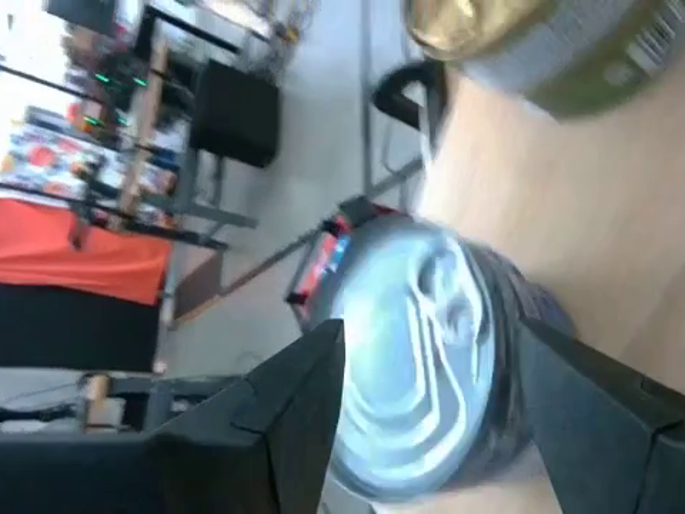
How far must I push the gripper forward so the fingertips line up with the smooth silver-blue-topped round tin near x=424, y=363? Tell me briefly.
Still 1.4cm.
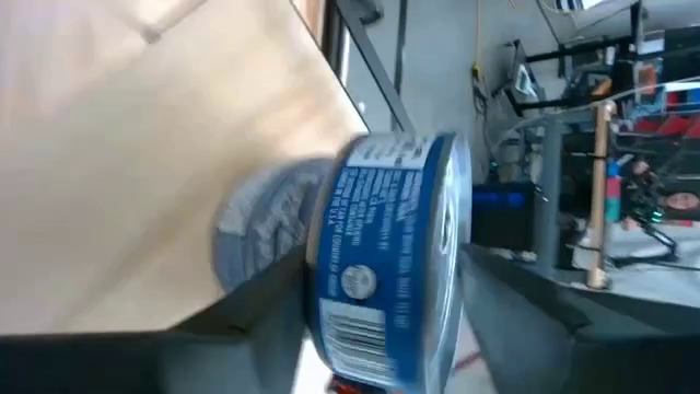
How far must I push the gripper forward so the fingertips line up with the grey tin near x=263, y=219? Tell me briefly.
Still 3.3cm.
